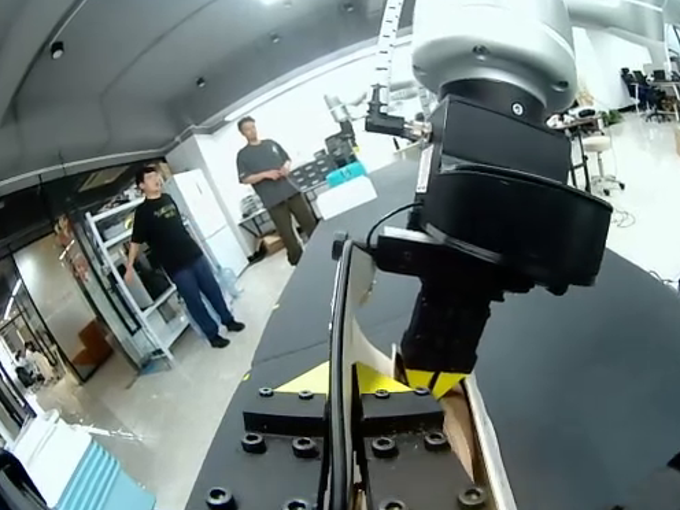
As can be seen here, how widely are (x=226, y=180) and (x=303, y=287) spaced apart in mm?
5359

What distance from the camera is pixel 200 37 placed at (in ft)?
9.988

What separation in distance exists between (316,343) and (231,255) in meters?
4.822

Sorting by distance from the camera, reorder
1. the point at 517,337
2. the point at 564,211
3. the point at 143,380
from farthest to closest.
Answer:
the point at 143,380 → the point at 517,337 → the point at 564,211

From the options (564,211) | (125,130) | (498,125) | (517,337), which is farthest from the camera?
(125,130)

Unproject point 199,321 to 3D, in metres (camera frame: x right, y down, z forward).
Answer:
(-1.408, 0.661, 2.616)

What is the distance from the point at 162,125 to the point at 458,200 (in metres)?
6.321

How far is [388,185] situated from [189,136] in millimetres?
5051

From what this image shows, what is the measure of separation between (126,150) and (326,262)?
580.0 centimetres

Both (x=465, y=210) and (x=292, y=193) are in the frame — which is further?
(x=292, y=193)

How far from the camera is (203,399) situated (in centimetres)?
196.2

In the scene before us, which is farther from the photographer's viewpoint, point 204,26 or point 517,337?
point 204,26

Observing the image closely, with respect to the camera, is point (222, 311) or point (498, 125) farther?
point (222, 311)

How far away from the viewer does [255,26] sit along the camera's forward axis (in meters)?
3.520

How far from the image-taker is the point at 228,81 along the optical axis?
465.6 centimetres

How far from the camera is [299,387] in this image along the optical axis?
8.9 cm

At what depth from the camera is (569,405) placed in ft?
0.625

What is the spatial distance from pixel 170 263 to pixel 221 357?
1026mm

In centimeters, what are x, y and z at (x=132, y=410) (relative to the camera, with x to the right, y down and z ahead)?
(-217.2, 161.0, 211.8)

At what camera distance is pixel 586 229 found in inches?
2.58

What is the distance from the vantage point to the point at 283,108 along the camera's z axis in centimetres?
510.2

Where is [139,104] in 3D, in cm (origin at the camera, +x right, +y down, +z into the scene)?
(-337.6, -253.3, 352.3)

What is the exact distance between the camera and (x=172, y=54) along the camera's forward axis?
2986 mm
